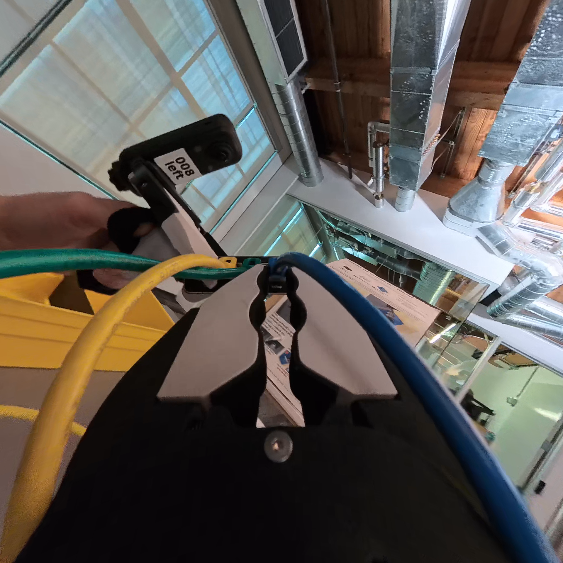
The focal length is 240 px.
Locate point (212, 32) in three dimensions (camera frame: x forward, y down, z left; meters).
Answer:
(2.403, -2.529, 0.706)

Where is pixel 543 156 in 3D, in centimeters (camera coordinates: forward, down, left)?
(206.2, -109.2, -228.7)

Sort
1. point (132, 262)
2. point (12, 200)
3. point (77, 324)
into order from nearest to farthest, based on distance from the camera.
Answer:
point (132, 262), point (12, 200), point (77, 324)

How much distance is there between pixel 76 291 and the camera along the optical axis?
417 mm

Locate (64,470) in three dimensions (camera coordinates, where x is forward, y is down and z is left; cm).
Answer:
(25.1, 20.0, 23.1)

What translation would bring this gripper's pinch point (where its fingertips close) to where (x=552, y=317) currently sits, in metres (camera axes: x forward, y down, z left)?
(2.397, 0.390, -2.920)

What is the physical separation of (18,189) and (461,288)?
531.8 centimetres

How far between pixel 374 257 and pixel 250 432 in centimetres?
486.6

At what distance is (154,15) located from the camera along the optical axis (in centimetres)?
206.2

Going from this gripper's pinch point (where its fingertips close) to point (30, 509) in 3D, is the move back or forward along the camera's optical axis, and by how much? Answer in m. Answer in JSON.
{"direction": "back", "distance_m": 0.098}

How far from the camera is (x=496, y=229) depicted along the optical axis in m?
2.28

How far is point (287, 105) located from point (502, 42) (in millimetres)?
1778

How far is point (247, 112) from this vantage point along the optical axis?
121.58 inches

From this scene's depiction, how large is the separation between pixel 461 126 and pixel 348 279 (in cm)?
281.7

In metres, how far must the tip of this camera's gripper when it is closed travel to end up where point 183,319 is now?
0.07

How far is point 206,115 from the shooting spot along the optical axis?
275.8cm

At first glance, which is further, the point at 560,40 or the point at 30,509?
the point at 560,40

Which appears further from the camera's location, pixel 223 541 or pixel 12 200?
pixel 12 200

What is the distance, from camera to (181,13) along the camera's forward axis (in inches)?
85.43

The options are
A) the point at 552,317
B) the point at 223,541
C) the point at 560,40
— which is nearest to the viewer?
the point at 223,541

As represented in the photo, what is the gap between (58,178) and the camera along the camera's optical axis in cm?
209.3

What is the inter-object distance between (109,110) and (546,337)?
18.077 ft

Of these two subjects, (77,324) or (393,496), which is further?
(77,324)

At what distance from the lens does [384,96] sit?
226.1 cm

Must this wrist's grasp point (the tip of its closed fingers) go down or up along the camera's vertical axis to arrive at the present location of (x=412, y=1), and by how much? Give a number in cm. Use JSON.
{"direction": "up", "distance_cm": 152.2}

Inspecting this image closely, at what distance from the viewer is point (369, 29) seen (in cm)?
217.4

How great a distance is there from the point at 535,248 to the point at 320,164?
2.80 m
